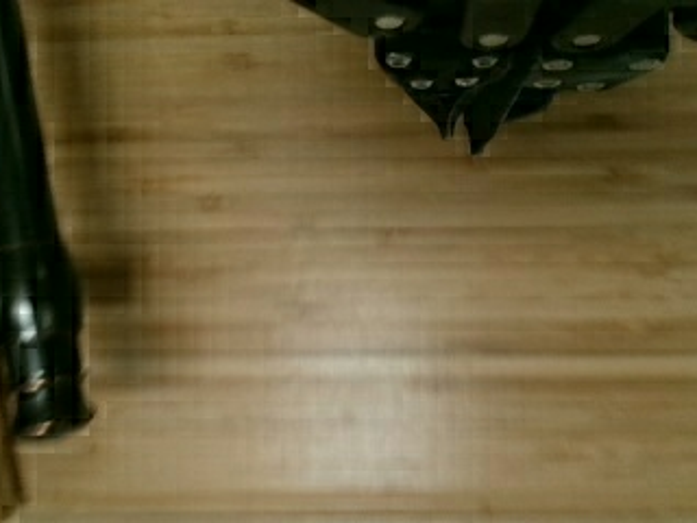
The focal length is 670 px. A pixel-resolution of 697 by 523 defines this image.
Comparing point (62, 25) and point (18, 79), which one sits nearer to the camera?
point (18, 79)

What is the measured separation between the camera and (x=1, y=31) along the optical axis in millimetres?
216

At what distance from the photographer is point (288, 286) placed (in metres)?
0.276

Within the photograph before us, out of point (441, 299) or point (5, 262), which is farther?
point (441, 299)

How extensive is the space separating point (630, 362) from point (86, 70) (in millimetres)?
255

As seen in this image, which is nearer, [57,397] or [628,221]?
[57,397]

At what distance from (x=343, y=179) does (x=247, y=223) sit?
44 millimetres

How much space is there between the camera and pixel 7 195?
0.210m

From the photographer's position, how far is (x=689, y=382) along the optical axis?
0.862ft

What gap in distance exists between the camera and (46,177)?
0.216 m

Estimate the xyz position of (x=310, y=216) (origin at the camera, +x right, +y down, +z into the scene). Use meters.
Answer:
(-0.016, -0.019, 0.278)

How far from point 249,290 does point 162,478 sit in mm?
83

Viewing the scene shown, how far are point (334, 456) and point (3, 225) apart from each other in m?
0.148

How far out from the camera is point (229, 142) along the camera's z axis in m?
0.282

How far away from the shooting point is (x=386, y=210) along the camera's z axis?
27.6cm

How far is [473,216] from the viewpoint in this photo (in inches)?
10.79

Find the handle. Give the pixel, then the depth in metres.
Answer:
(16, 219), 0.209 metres

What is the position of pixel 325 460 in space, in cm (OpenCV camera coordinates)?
(-0.9, 7.9, 26.9)
